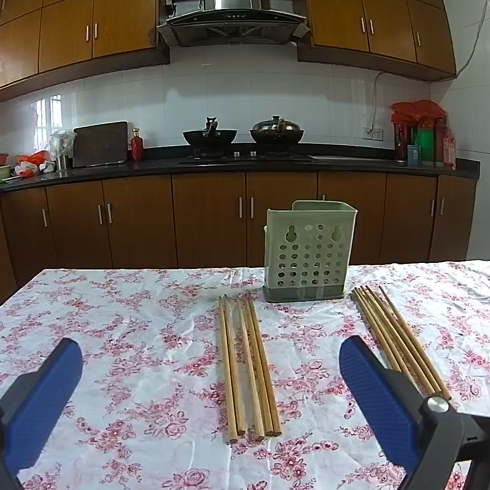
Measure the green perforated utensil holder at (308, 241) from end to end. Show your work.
True size ≈ 15.7 cm
Edge pixels: (308, 300), (311, 200)
Size in the image = √((311 − 308)² + (300 − 200)²) = 100 px
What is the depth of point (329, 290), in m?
0.46
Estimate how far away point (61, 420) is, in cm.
24.3
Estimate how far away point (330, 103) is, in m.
1.88
